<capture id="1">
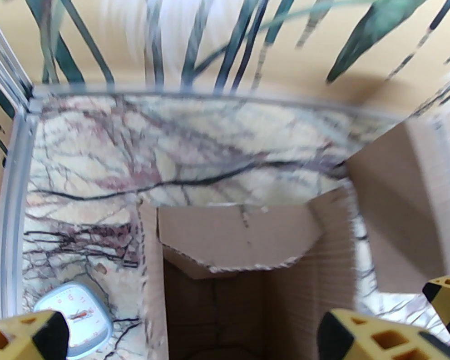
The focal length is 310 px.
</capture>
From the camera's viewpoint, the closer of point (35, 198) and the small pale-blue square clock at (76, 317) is the small pale-blue square clock at (76, 317).
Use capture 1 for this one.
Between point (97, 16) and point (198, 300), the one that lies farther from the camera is point (198, 300).
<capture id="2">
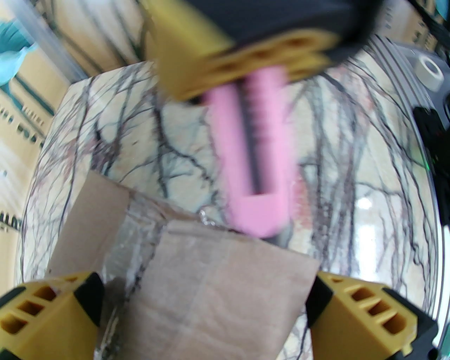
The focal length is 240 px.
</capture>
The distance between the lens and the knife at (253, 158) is 7.9 centimetres.
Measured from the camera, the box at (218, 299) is 7.6 centimetres away.
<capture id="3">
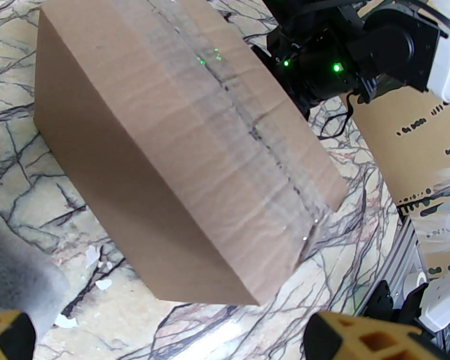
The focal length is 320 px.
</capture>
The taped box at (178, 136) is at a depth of 17.0 centimetres.
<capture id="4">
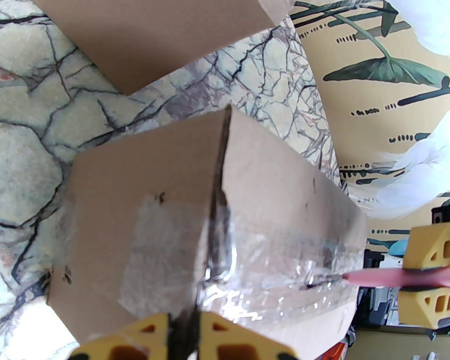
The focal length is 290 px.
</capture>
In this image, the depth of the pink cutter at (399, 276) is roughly 13.5 centimetres.
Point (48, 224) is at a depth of 19.0 centimetres.
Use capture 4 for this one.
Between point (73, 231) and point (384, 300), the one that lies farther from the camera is point (384, 300).
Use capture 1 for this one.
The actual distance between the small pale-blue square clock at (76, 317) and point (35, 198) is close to 17.7 centimetres.
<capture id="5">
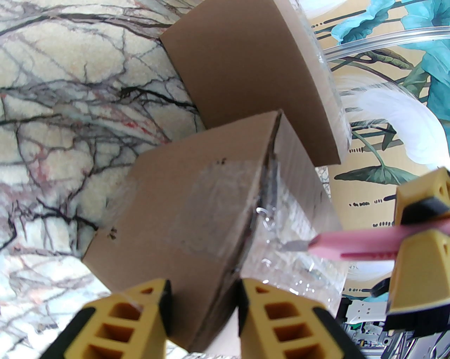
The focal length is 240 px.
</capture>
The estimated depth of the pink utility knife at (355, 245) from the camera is 7.8 centimetres.
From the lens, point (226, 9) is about 20.3 centimetres away.
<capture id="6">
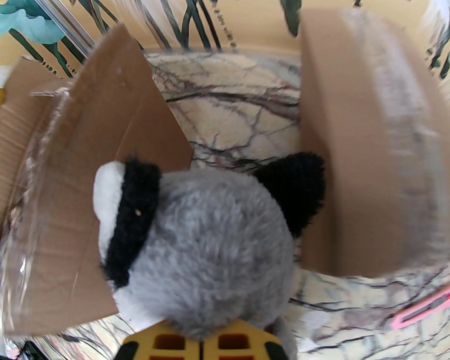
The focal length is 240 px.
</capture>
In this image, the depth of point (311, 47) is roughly 14.7 centimetres.
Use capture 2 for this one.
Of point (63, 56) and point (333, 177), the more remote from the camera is point (63, 56).
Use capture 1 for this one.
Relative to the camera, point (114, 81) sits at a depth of 43.8 centimetres.
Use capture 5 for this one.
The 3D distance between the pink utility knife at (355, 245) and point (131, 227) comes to 14.1 centimetres.
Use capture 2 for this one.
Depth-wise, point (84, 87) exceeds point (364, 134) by 21.1 centimetres.
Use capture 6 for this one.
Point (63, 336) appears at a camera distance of 29.8 centimetres.
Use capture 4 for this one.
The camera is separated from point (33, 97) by 18.2 centimetres.
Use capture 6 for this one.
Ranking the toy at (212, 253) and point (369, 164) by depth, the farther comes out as point (369, 164).
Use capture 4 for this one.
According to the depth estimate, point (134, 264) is 11.2 centimetres from the camera.
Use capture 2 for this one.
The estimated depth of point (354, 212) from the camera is 22.5 centimetres.
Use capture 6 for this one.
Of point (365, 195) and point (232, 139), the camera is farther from point (232, 139).
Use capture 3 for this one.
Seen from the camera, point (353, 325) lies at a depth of 8.0 centimetres.
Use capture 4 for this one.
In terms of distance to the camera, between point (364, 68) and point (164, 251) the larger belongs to point (364, 68).
